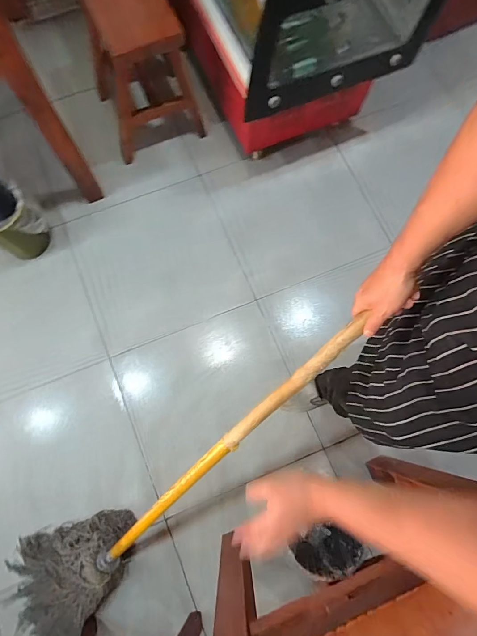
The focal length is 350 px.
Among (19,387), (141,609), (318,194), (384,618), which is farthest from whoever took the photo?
(318,194)

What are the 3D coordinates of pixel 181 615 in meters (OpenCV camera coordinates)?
(-0.192, 0.988, 1.069)

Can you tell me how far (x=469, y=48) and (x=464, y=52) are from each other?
0.112ft

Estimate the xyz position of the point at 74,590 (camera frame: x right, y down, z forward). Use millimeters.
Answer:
(-518, 860, 1013)

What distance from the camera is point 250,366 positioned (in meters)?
1.320

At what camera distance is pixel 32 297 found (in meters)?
1.307

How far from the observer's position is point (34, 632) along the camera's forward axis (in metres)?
1.013

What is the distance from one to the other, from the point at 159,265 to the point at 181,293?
0.152 meters

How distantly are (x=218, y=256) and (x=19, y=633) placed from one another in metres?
1.459

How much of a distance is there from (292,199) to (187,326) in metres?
0.725

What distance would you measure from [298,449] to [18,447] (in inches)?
39.80

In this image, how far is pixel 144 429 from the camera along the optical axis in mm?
1210

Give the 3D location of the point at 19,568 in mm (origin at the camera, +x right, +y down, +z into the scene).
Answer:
(-724, 829, 1059)

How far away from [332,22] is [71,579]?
6.192ft

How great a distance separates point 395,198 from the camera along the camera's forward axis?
1.530m

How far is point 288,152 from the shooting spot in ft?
5.109

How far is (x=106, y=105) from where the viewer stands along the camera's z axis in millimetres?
1680

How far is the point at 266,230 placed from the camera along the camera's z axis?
1478mm

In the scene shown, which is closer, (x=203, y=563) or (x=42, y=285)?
(x=203, y=563)

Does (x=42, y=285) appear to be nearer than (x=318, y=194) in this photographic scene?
Yes

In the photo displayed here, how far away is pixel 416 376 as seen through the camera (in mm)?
571

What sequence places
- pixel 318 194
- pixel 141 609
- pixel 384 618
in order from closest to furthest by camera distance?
1. pixel 384 618
2. pixel 141 609
3. pixel 318 194

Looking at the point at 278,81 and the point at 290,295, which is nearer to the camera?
the point at 278,81
